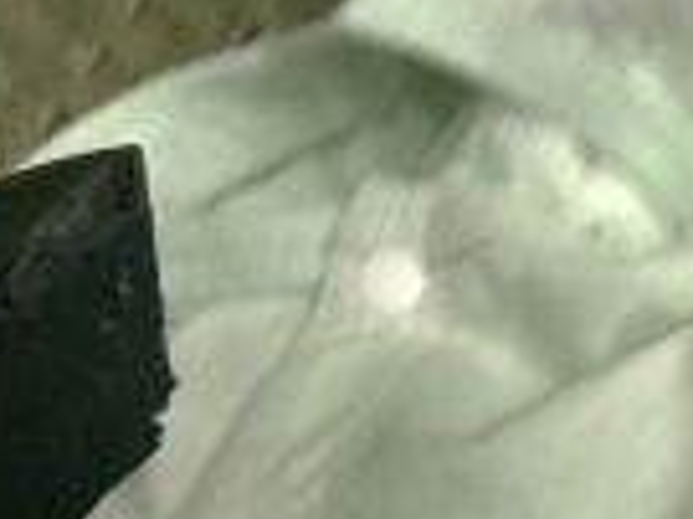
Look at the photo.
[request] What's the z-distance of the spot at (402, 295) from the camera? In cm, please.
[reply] 15.2 centimeters
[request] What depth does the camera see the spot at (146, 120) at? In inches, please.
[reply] 7.0 inches
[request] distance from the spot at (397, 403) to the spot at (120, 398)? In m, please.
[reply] 0.053 meters
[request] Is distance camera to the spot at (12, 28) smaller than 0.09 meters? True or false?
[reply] false
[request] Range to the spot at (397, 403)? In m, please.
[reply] 0.138 meters
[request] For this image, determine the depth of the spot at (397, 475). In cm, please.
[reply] 12.9 centimeters
